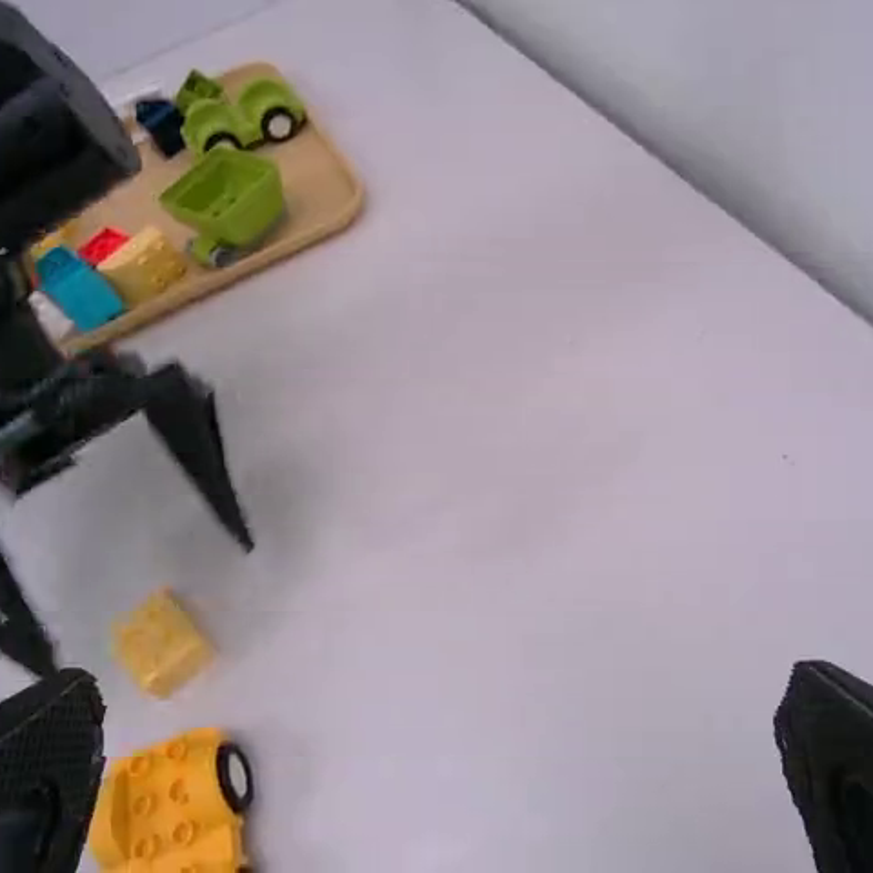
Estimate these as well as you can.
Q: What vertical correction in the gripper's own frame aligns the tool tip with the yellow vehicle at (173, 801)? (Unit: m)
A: down: 0.177 metres
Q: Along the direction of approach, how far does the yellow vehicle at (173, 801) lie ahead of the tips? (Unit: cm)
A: ~12.0 centimetres
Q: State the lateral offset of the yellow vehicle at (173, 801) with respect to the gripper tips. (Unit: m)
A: left: 0.107 metres
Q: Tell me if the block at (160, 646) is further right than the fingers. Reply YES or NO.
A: NO
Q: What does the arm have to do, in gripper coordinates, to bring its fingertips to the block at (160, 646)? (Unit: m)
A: left: 0.130 metres / down: 0.152 metres / forward: 0.182 metres
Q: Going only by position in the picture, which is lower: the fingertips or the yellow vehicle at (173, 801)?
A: the yellow vehicle at (173, 801)
